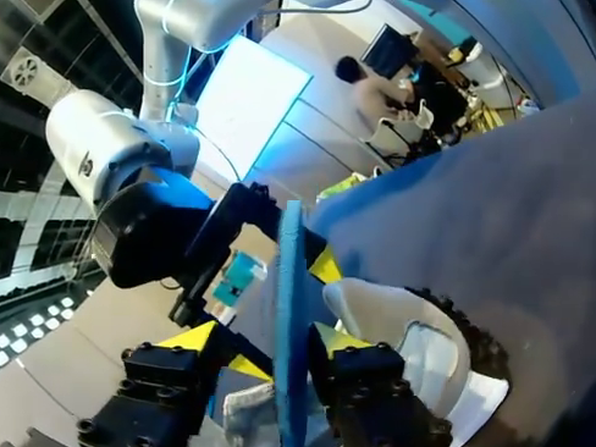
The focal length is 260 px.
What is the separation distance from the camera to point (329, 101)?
1.914 m

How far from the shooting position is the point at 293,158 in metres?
2.083

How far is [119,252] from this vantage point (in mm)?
115

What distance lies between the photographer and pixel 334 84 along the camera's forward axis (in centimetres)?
202.8

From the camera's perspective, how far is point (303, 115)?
74.22 inches

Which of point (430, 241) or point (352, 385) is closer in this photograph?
point (352, 385)

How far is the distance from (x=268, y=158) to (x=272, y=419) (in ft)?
6.779

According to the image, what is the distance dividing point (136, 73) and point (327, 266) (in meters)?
5.411

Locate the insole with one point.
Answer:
[292,331]

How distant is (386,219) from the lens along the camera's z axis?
402 mm

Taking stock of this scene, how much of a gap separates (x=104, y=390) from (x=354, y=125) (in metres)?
3.098

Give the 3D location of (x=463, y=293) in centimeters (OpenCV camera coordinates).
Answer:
(13.9, 5.6, 17.7)

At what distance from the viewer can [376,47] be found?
1.847 metres

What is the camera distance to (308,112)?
1866 mm

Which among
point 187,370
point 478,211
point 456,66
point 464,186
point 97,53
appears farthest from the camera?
point 97,53

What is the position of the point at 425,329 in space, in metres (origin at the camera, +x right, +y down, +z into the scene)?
(0.057, 0.045, 0.097)

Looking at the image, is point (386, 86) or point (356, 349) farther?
point (386, 86)

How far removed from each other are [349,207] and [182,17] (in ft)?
1.765
